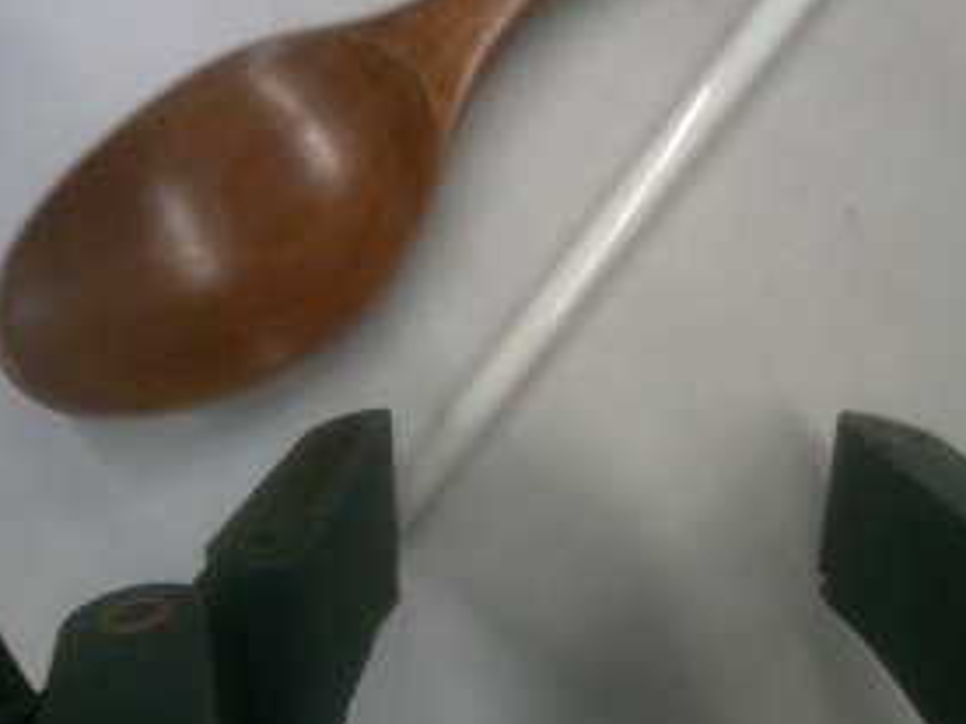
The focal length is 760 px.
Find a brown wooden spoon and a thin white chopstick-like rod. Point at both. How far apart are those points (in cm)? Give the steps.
Brown wooden spoon: at (211, 243), depth ~ 9.7 cm
Thin white chopstick-like rod: at (621, 215), depth ~ 11.1 cm
Gap in the image plane ~ 5.4 cm
Depth gap = 11.1 - 9.7 = 1.4 cm
Distance = sqrt(gap in the image plane**2 + depth gap**2) = sqrt(5.4**2 + 1.4**2) = 5.6 cm
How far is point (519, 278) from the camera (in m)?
0.112
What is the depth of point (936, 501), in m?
0.070
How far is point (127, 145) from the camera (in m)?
0.099
